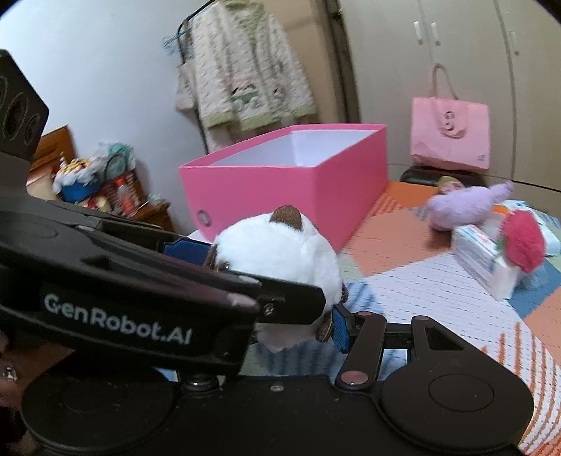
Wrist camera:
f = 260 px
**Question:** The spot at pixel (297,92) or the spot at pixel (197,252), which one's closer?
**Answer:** the spot at pixel (197,252)

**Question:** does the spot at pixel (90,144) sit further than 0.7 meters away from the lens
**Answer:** yes

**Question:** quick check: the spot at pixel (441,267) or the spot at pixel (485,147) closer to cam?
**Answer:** the spot at pixel (441,267)

